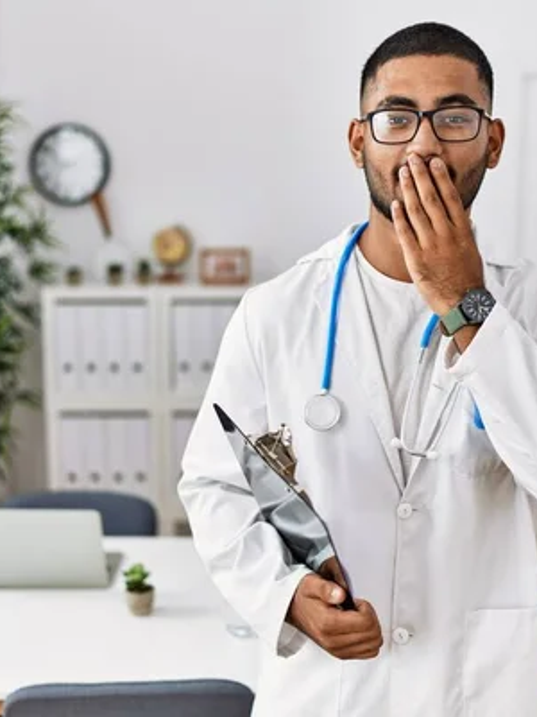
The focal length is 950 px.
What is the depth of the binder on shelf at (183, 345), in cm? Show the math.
Endpoints: (179, 301), (178, 387)
Actual size ≈ 35.1 cm
Apparent size = sqrt((179 - 178)^2 + (387 - 301)^2) = 86 px
Distance = focal length * actual size / apparent size = 950 * 35.1 / 86 = 387.7 cm
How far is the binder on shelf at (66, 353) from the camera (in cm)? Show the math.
Endpoints: (68, 305), (66, 392)
Actual size ≈ 35.3 cm
Apparent size = sqrt((68 - 66)^2 + (392 - 305)^2) = 87 px
Distance = focal length * actual size / apparent size = 950 * 35.3 / 87 = 385.5 cm
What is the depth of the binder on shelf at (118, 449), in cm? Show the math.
Endpoints: (115, 418), (122, 486)
Actual size ≈ 28.3 cm
Apparent size = sqrt((122 - 115)^2 + (486 - 418)^2) = 68 px
Distance = focal length * actual size / apparent size = 950 * 28.3 / 68 = 395.4 cm
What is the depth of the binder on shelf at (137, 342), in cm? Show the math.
Endpoints: (138, 304), (140, 390)
Actual size ≈ 35.0 cm
Apparent size = sqrt((140 - 138)^2 + (390 - 304)^2) = 86 px
Distance = focal length * actual size / apparent size = 950 * 35.0 / 86 = 386.6 cm
